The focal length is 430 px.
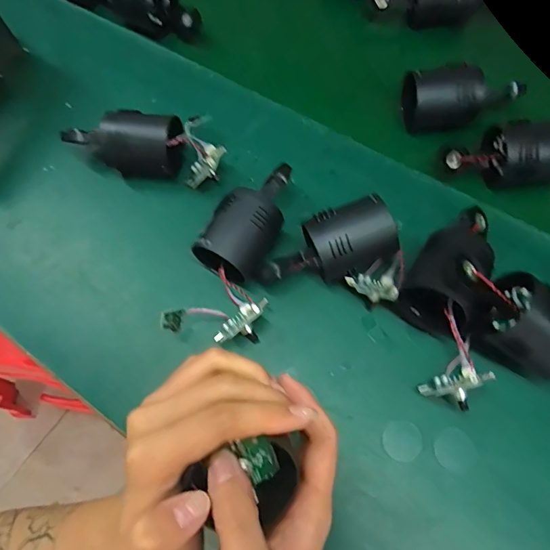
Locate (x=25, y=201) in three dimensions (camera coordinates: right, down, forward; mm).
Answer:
(-252, -74, 434)

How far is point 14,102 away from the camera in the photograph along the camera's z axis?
48.8 centimetres

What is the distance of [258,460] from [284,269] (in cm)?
17.0

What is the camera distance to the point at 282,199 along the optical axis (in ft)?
1.38

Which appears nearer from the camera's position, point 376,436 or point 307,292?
point 376,436

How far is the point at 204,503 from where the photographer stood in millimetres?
184

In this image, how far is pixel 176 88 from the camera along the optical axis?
491mm

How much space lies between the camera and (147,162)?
0.40 m

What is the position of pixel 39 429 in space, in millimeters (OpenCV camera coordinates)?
(-590, 388, 1080)

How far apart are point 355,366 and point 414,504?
0.347ft

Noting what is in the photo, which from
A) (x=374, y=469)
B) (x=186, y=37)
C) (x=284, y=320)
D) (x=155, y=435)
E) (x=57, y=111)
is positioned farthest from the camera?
(x=186, y=37)

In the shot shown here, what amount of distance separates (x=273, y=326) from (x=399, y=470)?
0.472ft

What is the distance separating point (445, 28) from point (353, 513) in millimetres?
550

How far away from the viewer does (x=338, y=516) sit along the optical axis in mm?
307

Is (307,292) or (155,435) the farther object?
(307,292)

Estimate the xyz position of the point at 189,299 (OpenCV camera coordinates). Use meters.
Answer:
(-0.076, 0.022, 0.384)

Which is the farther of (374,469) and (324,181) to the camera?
(324,181)

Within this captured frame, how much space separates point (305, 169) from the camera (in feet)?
1.41

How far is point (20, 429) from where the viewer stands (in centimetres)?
107.6

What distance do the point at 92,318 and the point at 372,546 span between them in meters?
0.28

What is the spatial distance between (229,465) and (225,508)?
0.02m

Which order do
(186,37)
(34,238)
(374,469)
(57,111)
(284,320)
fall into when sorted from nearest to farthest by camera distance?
(374,469)
(284,320)
(34,238)
(57,111)
(186,37)

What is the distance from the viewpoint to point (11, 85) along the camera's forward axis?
19.62 inches
